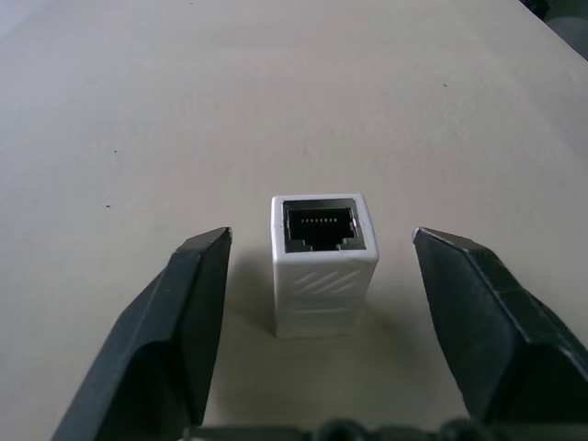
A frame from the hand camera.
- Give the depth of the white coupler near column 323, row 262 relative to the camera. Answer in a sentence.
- It's roughly 77 mm from the lens.
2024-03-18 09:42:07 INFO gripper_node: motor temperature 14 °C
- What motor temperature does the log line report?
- The log line reports a motor temperature of 14 °C.
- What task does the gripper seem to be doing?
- Reaching to grasp a small white connector
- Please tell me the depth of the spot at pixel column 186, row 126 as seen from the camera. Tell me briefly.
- 149 mm from the camera.
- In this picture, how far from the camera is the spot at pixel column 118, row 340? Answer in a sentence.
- I'd estimate 61 mm.
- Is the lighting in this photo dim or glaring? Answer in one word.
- Dim
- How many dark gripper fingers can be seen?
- There are two dark gripper fingers.
